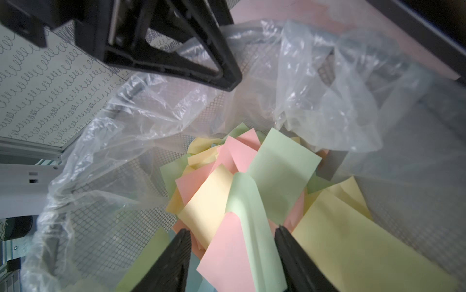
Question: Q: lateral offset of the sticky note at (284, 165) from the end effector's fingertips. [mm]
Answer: 48mm to the right.

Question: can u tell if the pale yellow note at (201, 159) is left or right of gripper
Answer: Left.

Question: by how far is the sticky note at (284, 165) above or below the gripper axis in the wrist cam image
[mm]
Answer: 3mm up.

